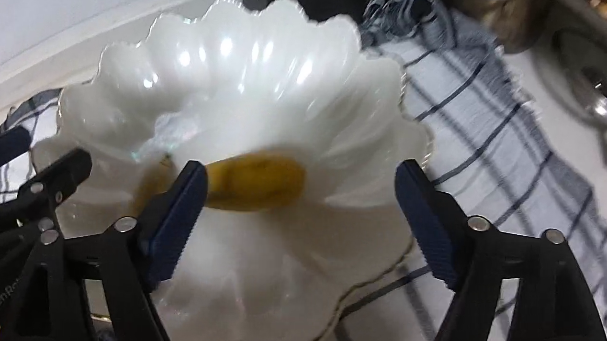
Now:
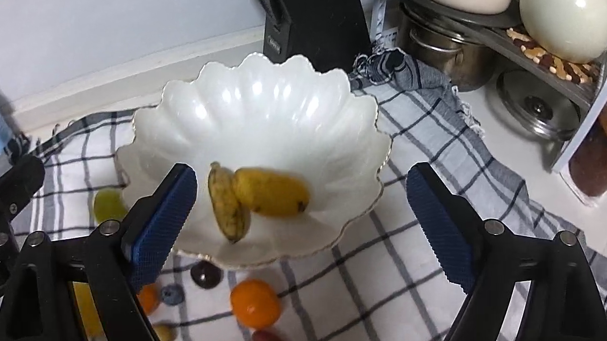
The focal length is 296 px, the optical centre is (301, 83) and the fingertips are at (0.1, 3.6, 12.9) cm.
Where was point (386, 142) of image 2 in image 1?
[412, 124]
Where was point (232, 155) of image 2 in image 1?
[195, 142]
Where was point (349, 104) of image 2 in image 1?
[359, 69]
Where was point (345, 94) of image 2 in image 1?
[352, 55]
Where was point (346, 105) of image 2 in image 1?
[355, 70]
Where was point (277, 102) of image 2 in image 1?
[255, 67]
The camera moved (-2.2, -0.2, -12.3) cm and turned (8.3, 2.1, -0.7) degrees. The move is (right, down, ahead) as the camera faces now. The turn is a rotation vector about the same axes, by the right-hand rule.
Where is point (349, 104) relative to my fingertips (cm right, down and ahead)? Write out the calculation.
In image 1: (359, 69)
Lens distortion: small
Corrected for the turn = (359, 69) rotated by (-8.3, -2.1, 0.7) degrees = (348, 113)
Disparity in y = 113 - 104 = 9 px, too small to triangulate
Depth ≈ 35.0 cm
Right of the camera = (x - centre x) · depth / focal length = (349 - 301) · 35.0 / 296 = 5.7 cm
Down from the camera = (y - centre y) · depth / focal length = (104 - 83) · 35.0 / 296 = 2.5 cm
Offset = (right, down, depth) - fingertips = (5.7, 2.5, 35.0) - (0.1, 3.6, 12.9) = (5.6, -1.1, 22.1) cm
If I closed now, would that point be between the fingertips? no
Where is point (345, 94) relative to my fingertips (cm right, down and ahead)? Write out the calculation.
In image 1: (352, 55)
Lens distortion: small
Corrected for the turn = (352, 55) rotated by (-8.3, -2.1, 0.7) degrees = (341, 99)
Disparity in y = 99 - 94 = 5 px, too small to triangulate
Depth ≈ 35.9 cm
Right of the camera = (x - centre x) · depth / focal length = (345 - 301) · 35.9 / 296 = 5.3 cm
Down from the camera = (y - centre y) · depth / focal length = (94 - 83) · 35.9 / 296 = 1.3 cm
Offset = (right, down, depth) - fingertips = (5.3, 1.3, 35.9) - (0.1, 3.6, 12.9) = (5.2, -2.3, 23.0) cm
If I closed now, would that point be between the fingertips? no
